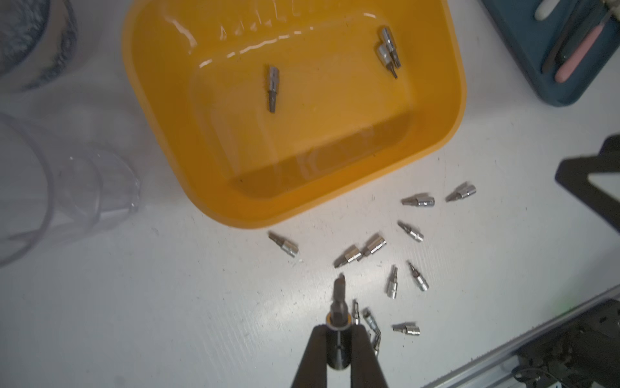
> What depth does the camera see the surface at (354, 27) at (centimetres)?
23.6cm
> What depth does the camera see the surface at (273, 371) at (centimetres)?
24.7cm
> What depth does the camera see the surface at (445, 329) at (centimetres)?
29.1cm
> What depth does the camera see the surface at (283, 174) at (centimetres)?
23.1cm
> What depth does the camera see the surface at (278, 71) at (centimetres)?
21.6cm
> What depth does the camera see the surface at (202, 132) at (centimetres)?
20.5cm
